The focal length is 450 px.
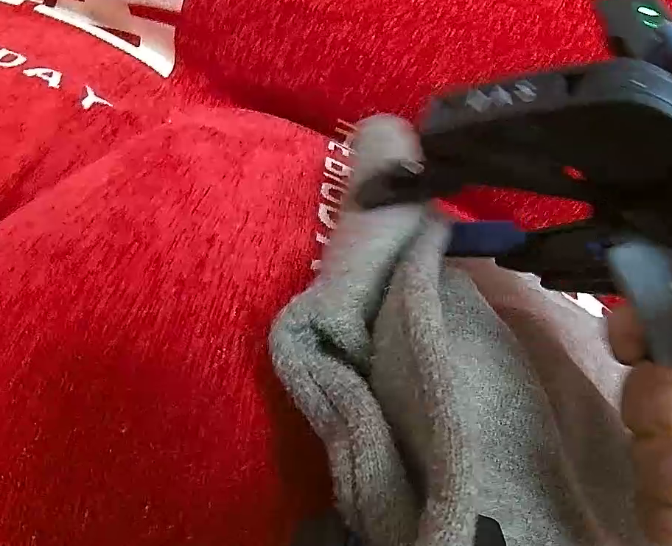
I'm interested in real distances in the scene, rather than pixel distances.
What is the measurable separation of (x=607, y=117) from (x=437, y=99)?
5.5 centimetres

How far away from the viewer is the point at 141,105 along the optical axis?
0.31 meters

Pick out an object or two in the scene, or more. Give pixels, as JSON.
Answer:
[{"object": "grey garment", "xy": [470, 420]}]

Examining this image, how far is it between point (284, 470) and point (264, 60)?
0.31 meters

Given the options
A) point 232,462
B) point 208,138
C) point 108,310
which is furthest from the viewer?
point 208,138

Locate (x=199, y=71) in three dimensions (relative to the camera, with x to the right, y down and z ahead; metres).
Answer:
(-0.124, -0.182, 0.364)

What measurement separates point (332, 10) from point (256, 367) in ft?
0.89

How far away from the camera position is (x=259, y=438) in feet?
0.40

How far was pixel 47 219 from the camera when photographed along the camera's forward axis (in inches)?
6.65

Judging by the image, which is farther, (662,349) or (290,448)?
(290,448)

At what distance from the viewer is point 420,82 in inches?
12.19

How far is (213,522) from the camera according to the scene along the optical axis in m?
0.10

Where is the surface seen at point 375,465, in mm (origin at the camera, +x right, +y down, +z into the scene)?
(8, 42, 92)

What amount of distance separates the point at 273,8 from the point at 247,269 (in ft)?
0.77

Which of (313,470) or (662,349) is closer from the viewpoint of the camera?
(662,349)

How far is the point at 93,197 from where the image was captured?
18.9 centimetres

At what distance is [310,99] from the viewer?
1.135ft

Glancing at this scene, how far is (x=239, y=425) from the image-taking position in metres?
0.12
